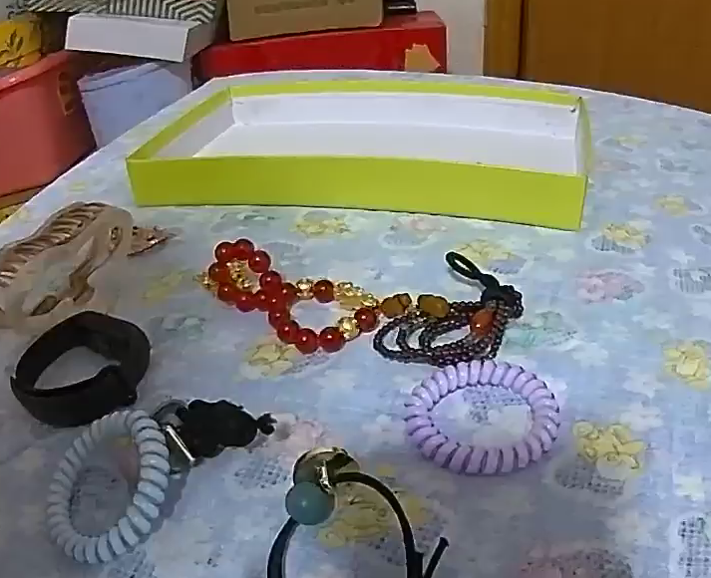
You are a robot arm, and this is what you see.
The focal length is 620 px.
At what distance from the camera does pixel (116, 394) appear?
Answer:
227 millimetres
What distance separates pixel (502, 146) from the camera?
Answer:
412 millimetres
What is the distance between the camera and pixel (482, 490)?
Answer:
184 millimetres
What's the spatial distance between pixel (502, 146) and pixel (689, 492)?
Answer:
290 millimetres
What's the camera depth reading for pixel (559, 71)?
Answer:
1079 millimetres
Which is farther from the spot the photo was taken from, pixel (263, 282) or pixel (246, 114)?
Answer:
Pixel (246, 114)
Pixel (246, 114) to pixel (482, 490), how far?
Answer:
390 millimetres
